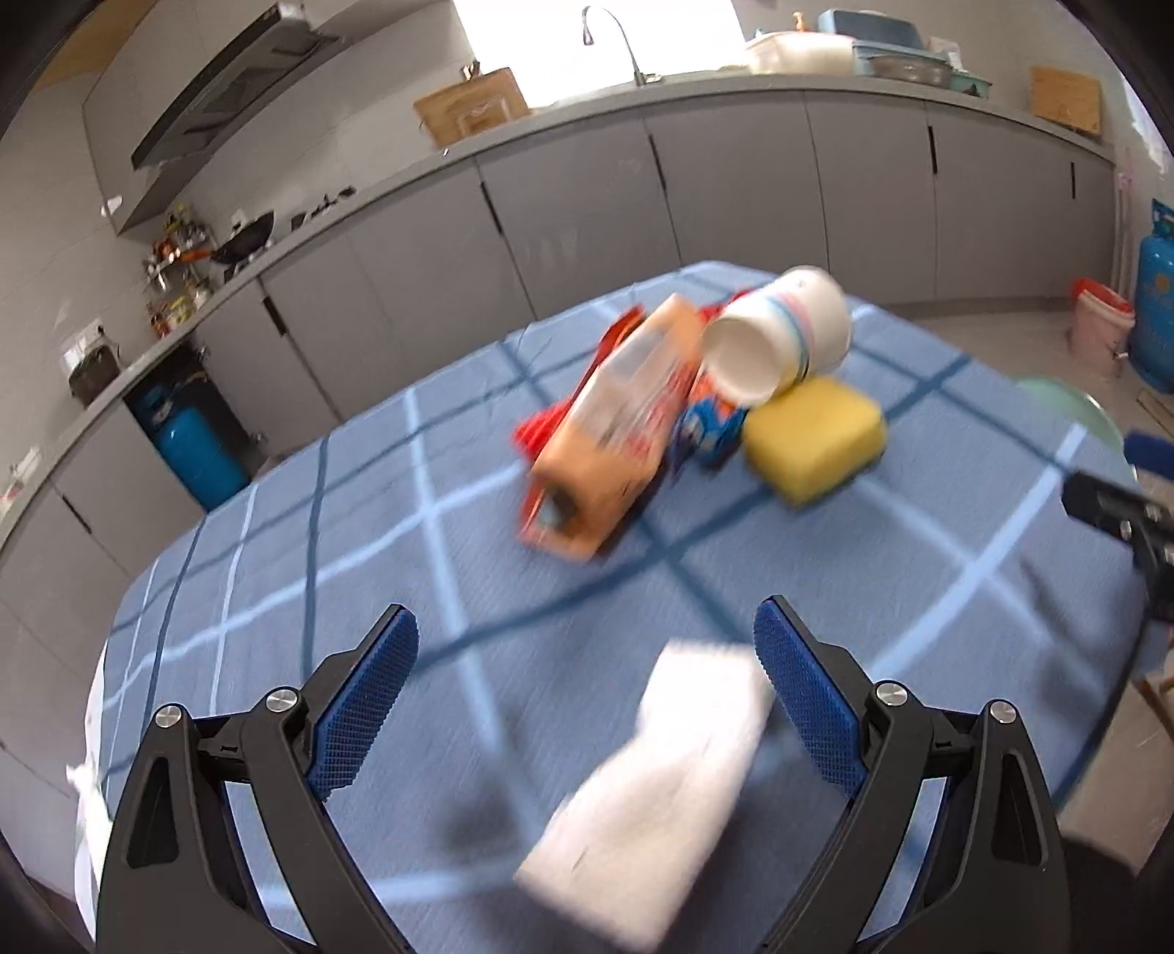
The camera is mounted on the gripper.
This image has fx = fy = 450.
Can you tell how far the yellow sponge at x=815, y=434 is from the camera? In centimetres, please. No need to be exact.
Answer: 19 centimetres
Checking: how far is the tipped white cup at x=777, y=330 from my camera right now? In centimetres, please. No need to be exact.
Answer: 20 centimetres
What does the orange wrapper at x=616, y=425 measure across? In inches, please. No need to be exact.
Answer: 2 inches
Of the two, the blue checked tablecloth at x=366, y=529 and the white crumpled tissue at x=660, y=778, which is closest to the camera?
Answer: the white crumpled tissue
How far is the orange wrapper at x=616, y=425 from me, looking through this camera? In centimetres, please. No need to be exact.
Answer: 23 centimetres
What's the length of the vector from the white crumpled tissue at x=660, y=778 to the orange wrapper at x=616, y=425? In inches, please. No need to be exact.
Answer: 6 inches
